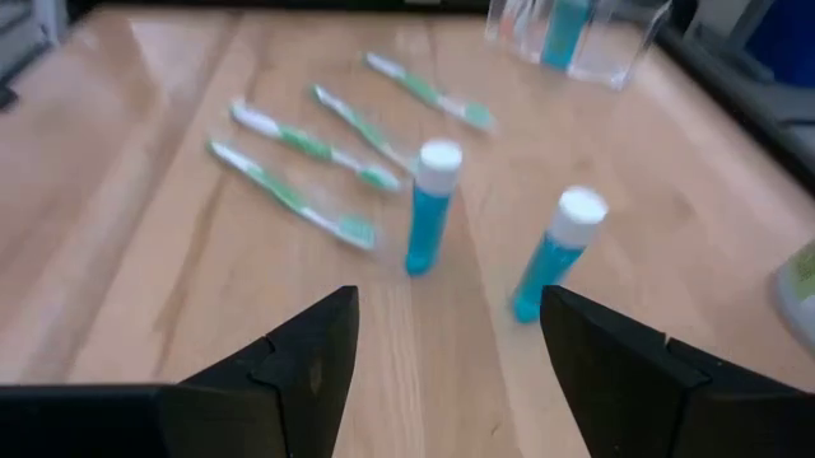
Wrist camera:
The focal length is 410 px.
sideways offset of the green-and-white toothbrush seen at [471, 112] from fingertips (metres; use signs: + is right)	0.046
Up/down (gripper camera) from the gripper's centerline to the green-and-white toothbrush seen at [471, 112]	up
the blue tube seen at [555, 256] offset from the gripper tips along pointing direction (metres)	0.094
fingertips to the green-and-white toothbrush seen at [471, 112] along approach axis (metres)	0.301
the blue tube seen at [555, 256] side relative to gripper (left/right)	right
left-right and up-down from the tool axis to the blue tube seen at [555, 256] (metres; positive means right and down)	(0.063, 0.029)
